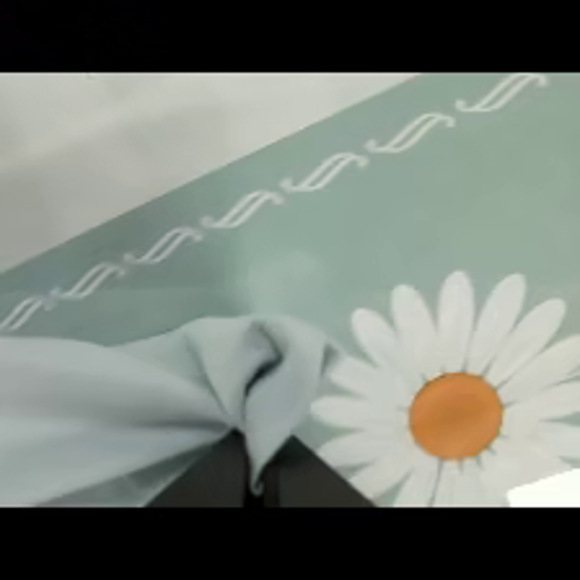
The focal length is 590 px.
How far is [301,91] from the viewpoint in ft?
0.781

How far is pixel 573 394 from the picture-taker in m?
0.247

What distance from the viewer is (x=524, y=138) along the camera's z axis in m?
0.233

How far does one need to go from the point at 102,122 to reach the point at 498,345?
0.189 metres

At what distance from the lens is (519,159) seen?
23.4 centimetres

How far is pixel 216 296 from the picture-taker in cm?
25.3

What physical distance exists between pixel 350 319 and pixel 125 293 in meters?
0.097

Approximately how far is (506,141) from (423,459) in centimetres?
13.5

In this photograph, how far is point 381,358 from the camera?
0.252 m

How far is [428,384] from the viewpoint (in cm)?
25.2

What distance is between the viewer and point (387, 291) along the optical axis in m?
0.247

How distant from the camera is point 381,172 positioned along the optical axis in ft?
0.787

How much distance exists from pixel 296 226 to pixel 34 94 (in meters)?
0.122

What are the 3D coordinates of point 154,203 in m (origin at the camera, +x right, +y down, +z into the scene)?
(-0.041, -0.050, 0.248)

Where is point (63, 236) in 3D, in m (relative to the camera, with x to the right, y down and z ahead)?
(-0.081, -0.037, 0.255)

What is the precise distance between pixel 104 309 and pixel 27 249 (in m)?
0.042

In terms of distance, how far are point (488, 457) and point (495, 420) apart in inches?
0.65

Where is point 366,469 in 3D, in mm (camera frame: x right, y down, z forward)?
(51, 65, 262)
